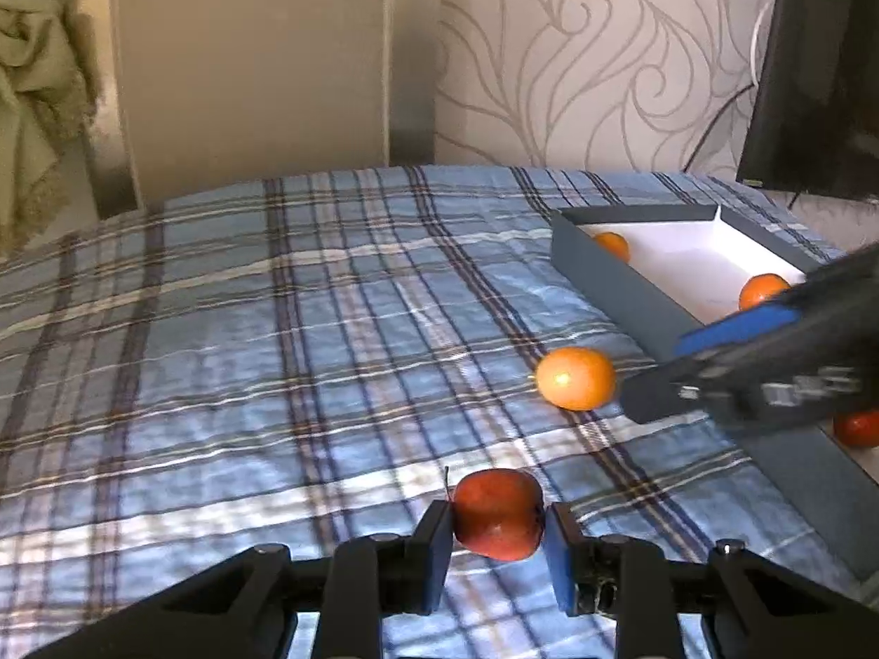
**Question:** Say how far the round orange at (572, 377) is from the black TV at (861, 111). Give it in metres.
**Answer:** 0.873m

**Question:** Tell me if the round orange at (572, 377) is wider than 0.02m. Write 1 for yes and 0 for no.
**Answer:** 1

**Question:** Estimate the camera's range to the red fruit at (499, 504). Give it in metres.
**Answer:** 0.149m

